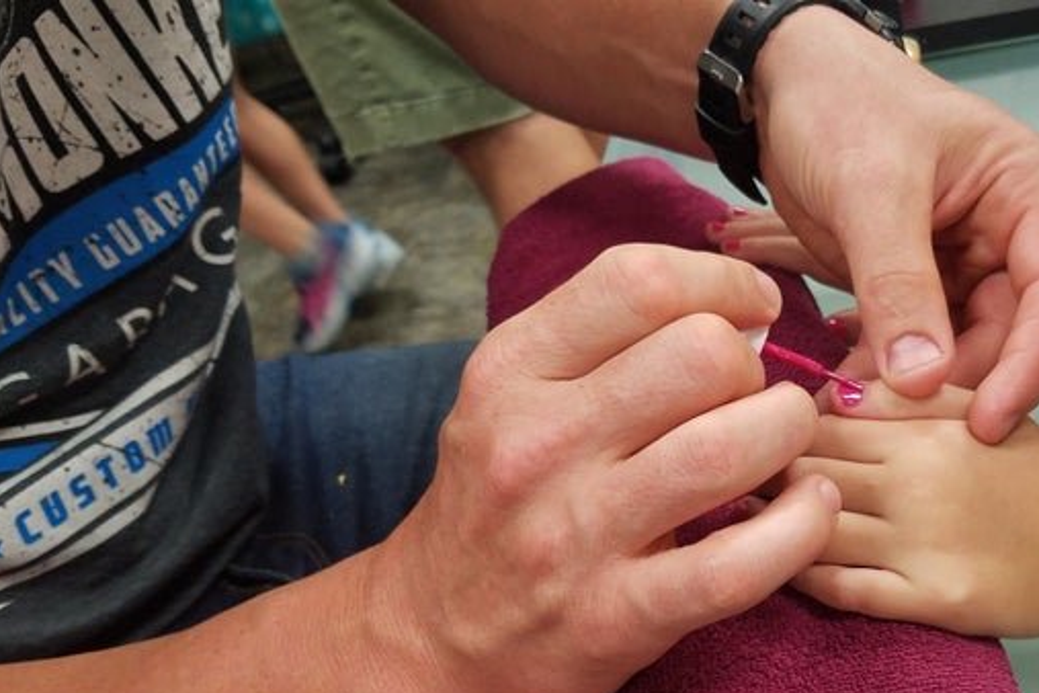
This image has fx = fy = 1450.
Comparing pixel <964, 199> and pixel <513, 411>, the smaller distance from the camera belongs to pixel <513, 411>.
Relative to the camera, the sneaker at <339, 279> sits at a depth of 1.761 meters.
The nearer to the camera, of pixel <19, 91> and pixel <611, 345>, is pixel <611, 345>.
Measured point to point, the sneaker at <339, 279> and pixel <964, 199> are 1.203 meters apart.
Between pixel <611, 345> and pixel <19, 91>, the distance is 0.338 meters.
